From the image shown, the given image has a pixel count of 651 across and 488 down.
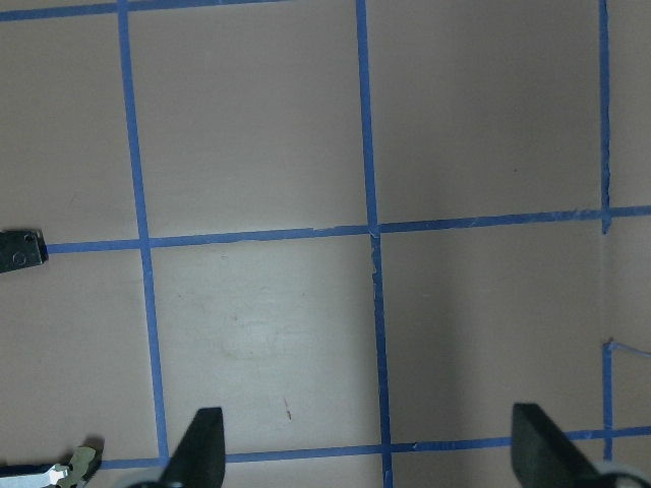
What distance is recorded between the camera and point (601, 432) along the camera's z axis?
0.511 metres

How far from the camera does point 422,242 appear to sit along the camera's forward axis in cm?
49.5

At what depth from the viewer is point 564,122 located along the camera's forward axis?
0.484 metres

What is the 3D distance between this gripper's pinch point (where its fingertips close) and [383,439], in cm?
38.7

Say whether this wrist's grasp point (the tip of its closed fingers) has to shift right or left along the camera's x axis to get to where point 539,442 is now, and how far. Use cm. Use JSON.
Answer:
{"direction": "right", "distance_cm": 4.4}

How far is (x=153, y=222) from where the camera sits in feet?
1.616

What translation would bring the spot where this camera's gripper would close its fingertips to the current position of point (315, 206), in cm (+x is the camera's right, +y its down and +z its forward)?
(-2.5, -9.8, 33.1)

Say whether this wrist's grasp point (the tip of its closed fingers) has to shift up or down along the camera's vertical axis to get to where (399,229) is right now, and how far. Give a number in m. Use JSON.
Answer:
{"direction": "up", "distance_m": 0.075}

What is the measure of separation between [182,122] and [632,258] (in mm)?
490

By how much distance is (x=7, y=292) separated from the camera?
1.634 ft

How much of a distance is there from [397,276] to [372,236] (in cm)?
4.9

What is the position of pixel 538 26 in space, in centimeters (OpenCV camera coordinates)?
(21.3, -22.2, 47.6)

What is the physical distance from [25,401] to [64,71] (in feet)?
1.154

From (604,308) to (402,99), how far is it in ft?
1.010

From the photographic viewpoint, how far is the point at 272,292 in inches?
19.64

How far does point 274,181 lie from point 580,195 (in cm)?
31.9

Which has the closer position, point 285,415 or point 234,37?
point 234,37

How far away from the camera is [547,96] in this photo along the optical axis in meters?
0.482

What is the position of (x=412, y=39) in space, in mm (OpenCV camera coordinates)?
(85, -209, 477)

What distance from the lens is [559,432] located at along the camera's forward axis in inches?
4.91

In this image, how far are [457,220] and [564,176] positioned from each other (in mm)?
119

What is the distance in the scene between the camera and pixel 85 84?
480 mm

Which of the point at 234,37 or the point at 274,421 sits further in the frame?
the point at 274,421

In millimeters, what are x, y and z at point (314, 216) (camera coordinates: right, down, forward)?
(-14, -31, 492)
